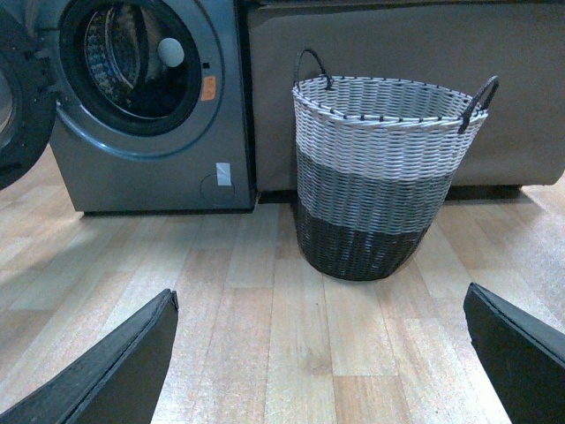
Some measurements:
Please estimate how far pixel x=192, y=303 lies from pixel x=4, y=302. (in inches) Answer: Roughly 18.1 inches.
How far is the woven basket @ x=384, y=177 away from pixel x=252, y=165? (in inches) Answer: Roughly 18.8 inches.
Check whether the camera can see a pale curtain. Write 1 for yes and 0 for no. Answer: 0
Give me the depth of pixel x=232, y=117. (in inches) Answer: Roughly 36.8 inches.
